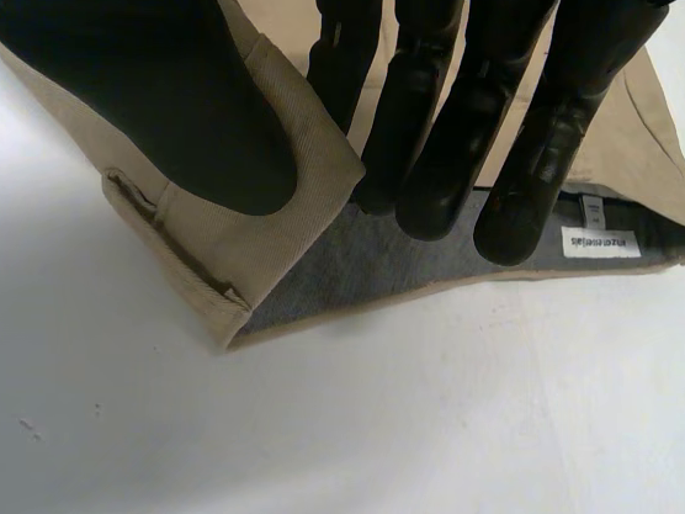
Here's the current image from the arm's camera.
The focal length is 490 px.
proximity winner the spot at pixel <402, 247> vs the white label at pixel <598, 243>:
spot at pixel <402, 247>
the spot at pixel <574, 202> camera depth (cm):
27
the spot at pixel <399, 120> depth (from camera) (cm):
13
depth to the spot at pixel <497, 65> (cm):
12
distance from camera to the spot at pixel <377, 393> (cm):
18
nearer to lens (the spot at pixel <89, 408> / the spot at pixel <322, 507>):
spot at pixel <89, 408>
